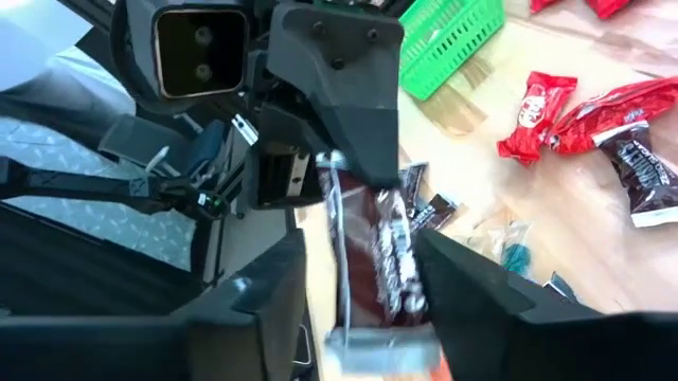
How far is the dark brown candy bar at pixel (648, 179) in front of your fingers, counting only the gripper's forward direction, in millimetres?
98

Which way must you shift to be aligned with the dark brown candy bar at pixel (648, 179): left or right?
right

